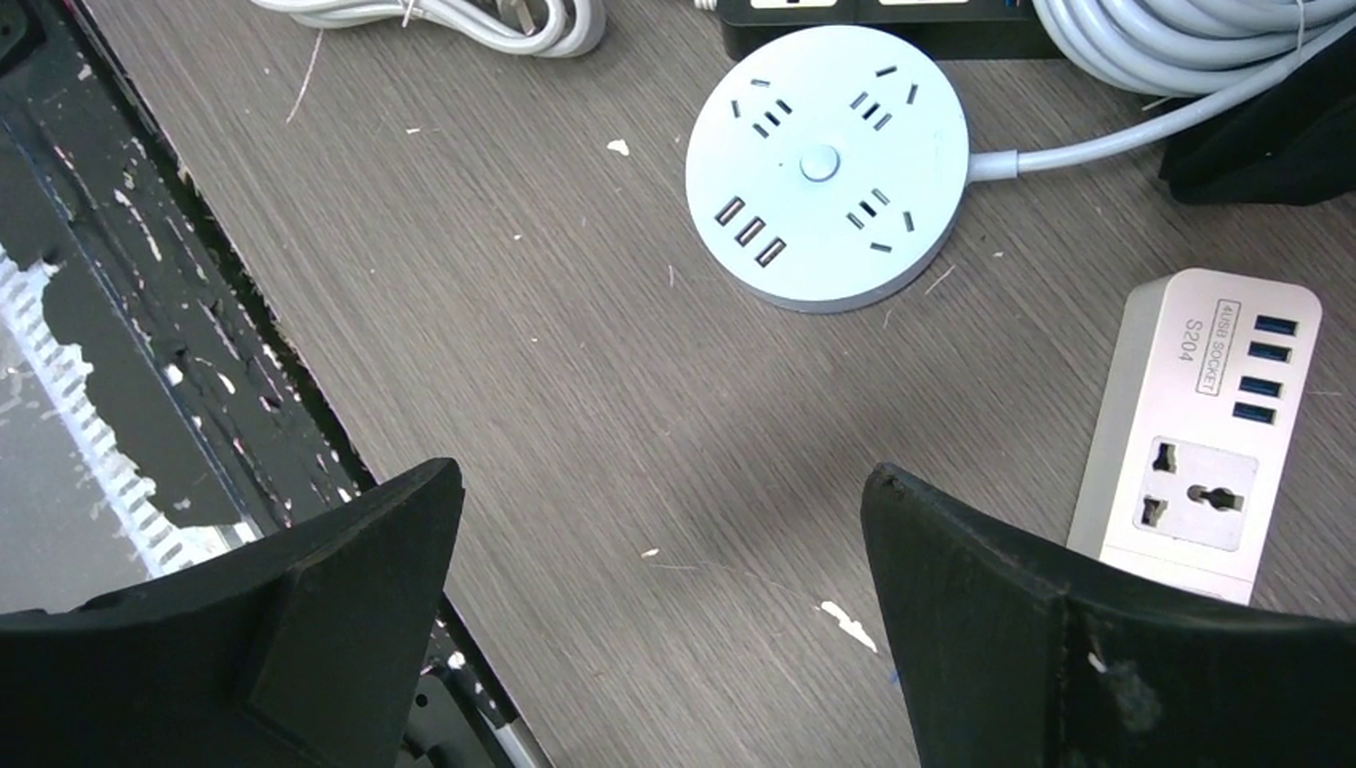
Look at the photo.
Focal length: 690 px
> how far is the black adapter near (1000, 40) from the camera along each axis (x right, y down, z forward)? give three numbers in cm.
[12.9, -13.8, 26.8]
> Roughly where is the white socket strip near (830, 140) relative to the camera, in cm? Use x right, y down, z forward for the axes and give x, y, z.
[6.2, -9.7, 26.4]
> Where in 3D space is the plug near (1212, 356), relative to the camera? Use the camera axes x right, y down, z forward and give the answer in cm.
[18.9, -1.3, 23.8]
